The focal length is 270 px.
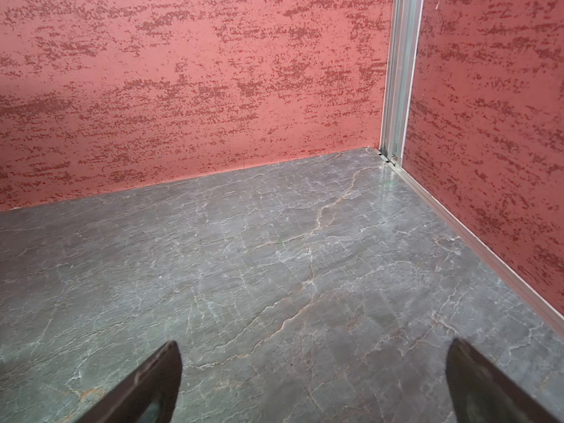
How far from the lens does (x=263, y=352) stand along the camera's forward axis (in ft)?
0.723

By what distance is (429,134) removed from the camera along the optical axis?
1.320 feet

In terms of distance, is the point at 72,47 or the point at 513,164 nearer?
the point at 513,164

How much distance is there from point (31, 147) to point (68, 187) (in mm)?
68

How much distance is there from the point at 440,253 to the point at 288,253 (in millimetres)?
160

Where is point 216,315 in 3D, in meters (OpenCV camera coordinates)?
(-0.057, 0.086, 0.253)

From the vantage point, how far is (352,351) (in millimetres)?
210

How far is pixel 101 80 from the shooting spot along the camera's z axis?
1.276 ft

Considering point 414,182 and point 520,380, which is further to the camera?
point 414,182

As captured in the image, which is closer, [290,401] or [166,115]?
[290,401]

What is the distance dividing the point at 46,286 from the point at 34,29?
0.285 m

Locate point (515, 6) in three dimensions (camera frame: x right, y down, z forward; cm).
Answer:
(22.9, -18.8, 23.7)

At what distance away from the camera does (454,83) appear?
333 mm

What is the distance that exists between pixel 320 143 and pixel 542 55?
31.8 centimetres

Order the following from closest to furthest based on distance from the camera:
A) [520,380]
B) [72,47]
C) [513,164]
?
1. [520,380]
2. [513,164]
3. [72,47]

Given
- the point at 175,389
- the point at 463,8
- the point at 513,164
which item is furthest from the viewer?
the point at 463,8

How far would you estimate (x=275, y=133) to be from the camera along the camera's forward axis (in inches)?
18.36

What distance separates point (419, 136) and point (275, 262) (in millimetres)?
322

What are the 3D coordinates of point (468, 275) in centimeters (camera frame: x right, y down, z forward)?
(17.8, 5.7, 24.4)

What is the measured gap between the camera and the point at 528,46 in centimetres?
23.1

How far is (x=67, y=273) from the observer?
1.053ft

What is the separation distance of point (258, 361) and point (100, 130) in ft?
1.283

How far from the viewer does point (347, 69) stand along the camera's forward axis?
16.81 inches
